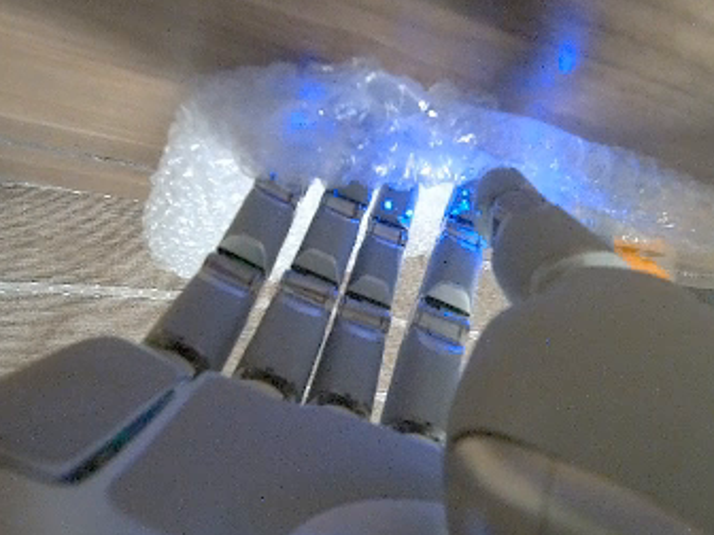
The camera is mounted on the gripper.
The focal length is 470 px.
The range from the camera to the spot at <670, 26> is 8.5 centimeters.
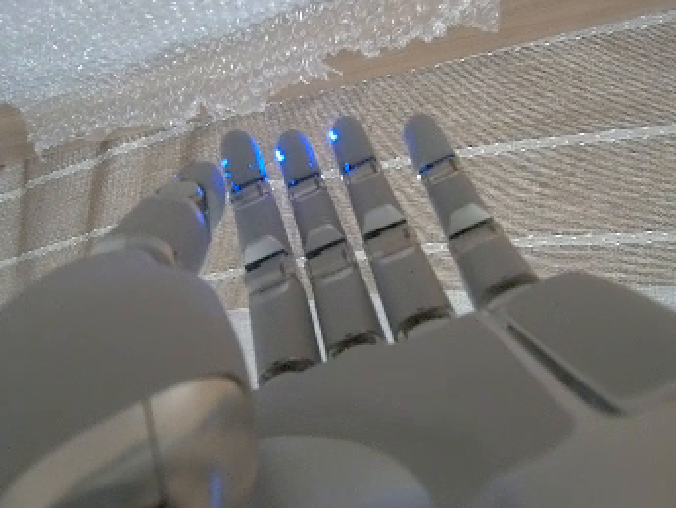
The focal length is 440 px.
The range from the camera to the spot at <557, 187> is 53.3 centimeters.
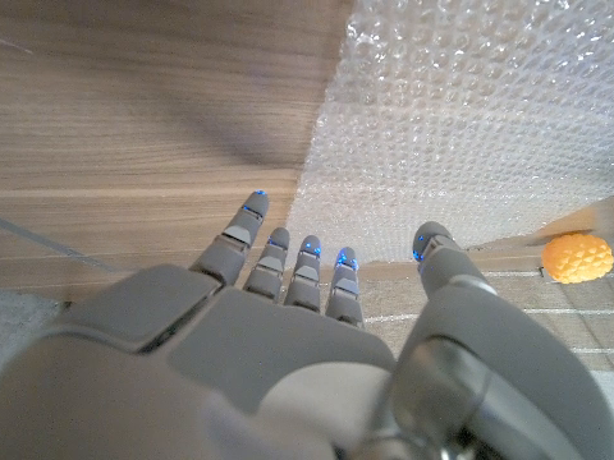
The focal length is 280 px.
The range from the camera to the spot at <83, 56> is 15.1 centimeters.
